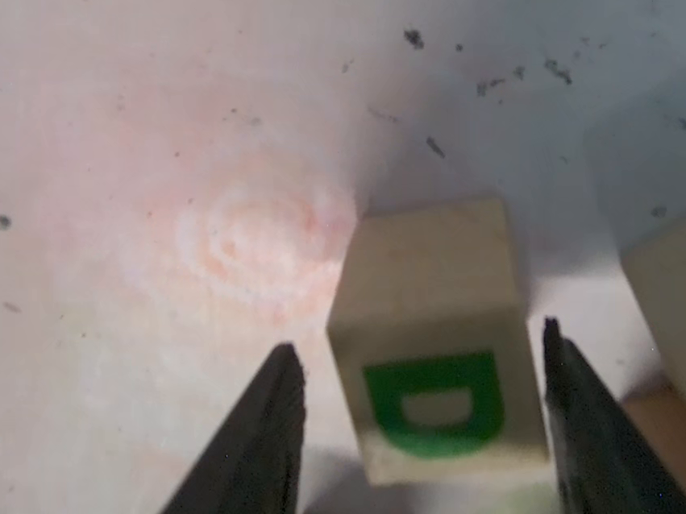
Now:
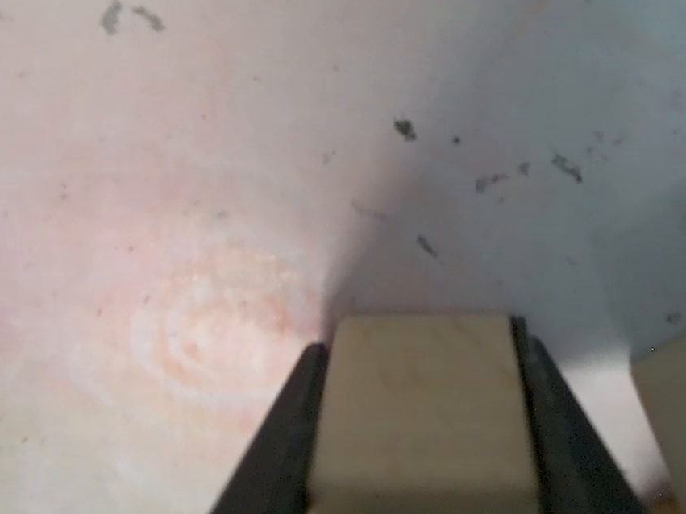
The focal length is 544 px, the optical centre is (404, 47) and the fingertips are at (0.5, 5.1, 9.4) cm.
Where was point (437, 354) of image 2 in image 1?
[439, 230]
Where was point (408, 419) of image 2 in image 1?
[417, 272]
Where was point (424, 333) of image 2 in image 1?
[433, 218]
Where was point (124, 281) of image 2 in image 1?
[171, 185]
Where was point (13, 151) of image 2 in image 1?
[77, 66]
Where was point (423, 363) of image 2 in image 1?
[427, 238]
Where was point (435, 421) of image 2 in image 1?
[441, 273]
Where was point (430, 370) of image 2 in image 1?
[437, 242]
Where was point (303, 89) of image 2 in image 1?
[325, 5]
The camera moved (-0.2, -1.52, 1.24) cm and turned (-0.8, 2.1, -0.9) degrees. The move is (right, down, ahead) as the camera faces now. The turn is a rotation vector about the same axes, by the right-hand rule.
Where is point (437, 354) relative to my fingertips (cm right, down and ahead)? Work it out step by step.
Match in image 1: (439, 230)
Lens distortion: small
Corrected for the turn = (439, 230) rotated by (0.8, -2.1, 0.9) degrees = (416, 222)
Parallax in y = 222 - 354 = -132 px
Pixels from centre = 222 - 47 = 175 px
Depth = (focal length * move down - pixels from centre * move ahead) / parallax = (544 * (-1.52) - 175 * 1.24) / (-132) = (-826.88 - 217) / (-132) = -1043.88 / (-132) = 7.9 cm
Right of the camera: about 0.5 cm
Down from the camera: about 4.1 cm
From the fingertips = (right, down, depth) - fingertips = (0.5, 4.1, 7.9) - (0.5, 5.1, 9.4) = (0.0, -1.0, -1.5) cm
Is that point where the fingertips would close? maybe
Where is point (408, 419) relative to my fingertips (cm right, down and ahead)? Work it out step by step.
Match in image 1: (417, 272)
Lens distortion: small
Corrected for the turn = (417, 272) rotated by (0.8, -2.1, 0.9) degrees = (394, 263)
Parallax in y = 263 - 419 = -156 px
Pixels from centre = 263 - 47 = 216 px
Depth = (focal length * move down - pixels from centre * move ahead) / parallax = (544 * (-1.52) - 216 * 1.24) / (-156) = (-826.88 - 267.84) / (-156) = -1094.72 / (-156) = 7.0 cm
Right of the camera: about 0.0 cm
Down from the camera: about 4.5 cm
From the fingertips = (right, down, depth) - fingertips = (0.0, 4.5, 7.0) - (0.5, 5.1, 9.4) = (-0.5, -0.6, -2.4) cm
Is that point where the fingertips would close? maybe
